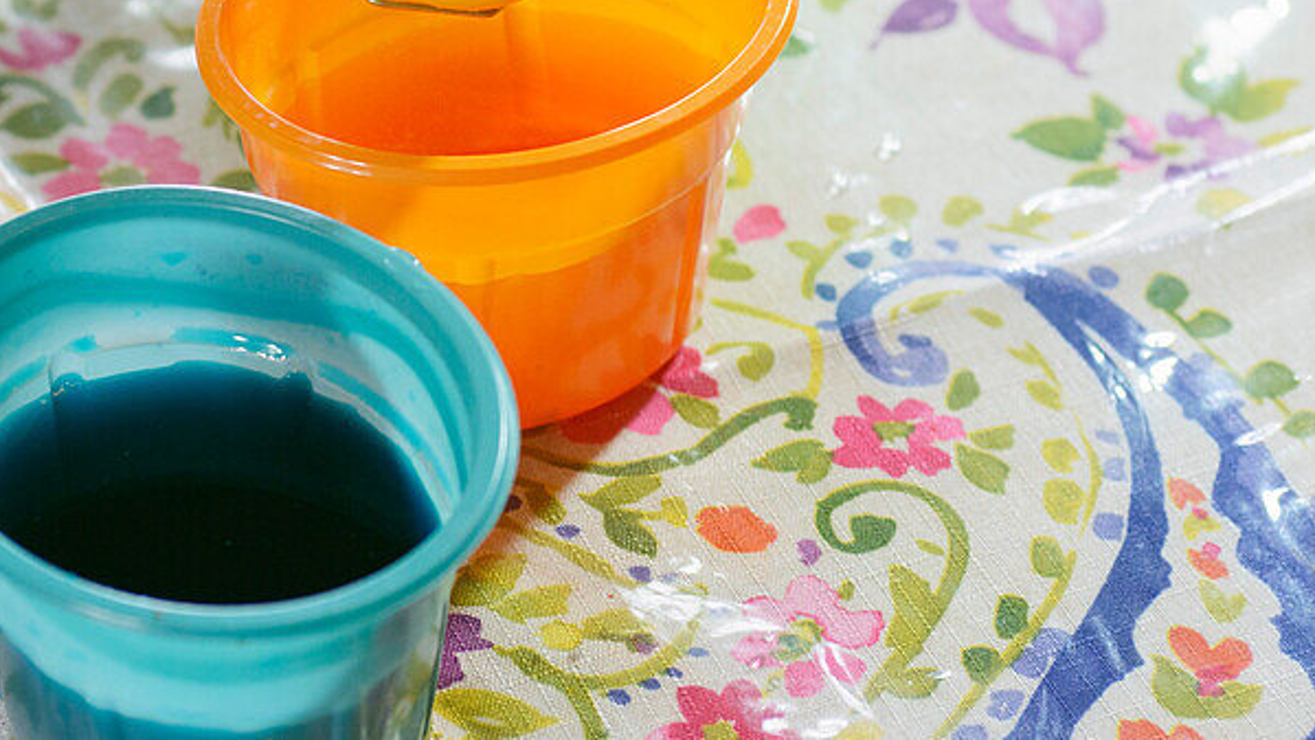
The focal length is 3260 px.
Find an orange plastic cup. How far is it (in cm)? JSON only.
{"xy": [523, 117], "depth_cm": 51.1}
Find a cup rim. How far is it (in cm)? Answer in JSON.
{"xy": [207, 615], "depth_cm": 37.7}
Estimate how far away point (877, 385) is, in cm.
48.7
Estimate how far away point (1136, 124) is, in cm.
53.3
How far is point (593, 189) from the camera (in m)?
0.456
